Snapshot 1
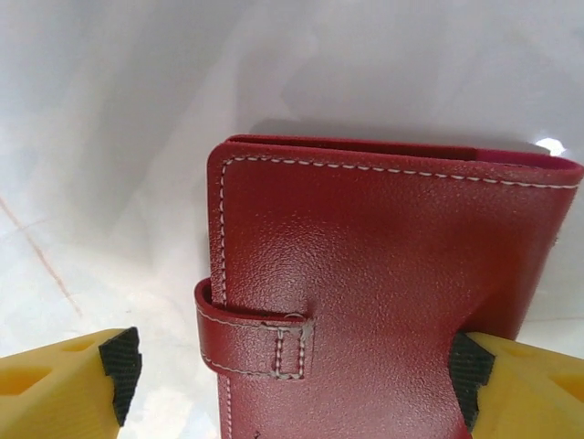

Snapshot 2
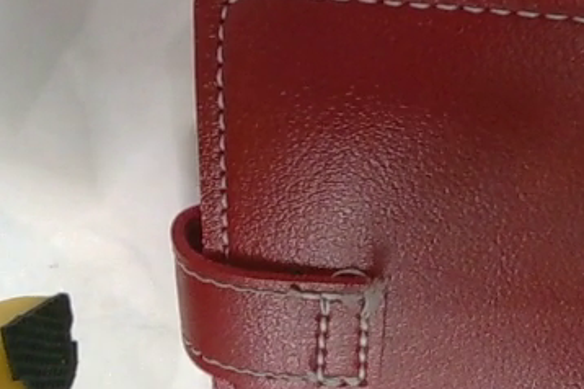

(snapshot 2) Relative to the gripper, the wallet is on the right.
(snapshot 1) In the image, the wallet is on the right.
